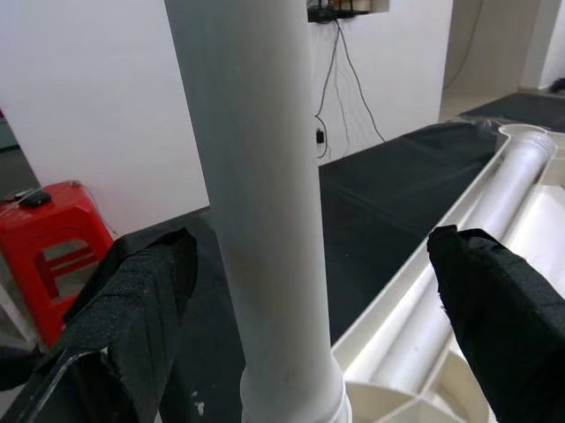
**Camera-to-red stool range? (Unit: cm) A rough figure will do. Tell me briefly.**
I'd say 95 cm.

